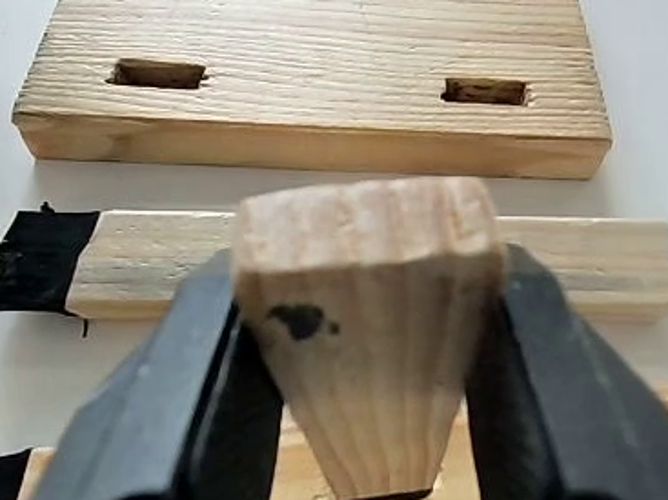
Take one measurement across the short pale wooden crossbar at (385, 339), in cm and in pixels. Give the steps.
Real span ≈ 2.9 cm
Edges: (263, 355), (482, 328)
Span in the image = √((482 − 263)² + (355 − 328)²) = 221 px
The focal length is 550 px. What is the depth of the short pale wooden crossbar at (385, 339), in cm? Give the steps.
Distance from the camera = focal length × real span ÷ span in the image = 550 × 2.9 ÷ 221 = 7.2 cm
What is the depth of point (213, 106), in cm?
19.6
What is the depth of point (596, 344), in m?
0.063
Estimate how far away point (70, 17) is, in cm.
21.4
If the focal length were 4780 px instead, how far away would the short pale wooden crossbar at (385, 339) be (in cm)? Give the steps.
Distance from the camera = focal length × real span ÷ span in the image = 4780 × 2.9 ÷ 221 = 62.7 cm
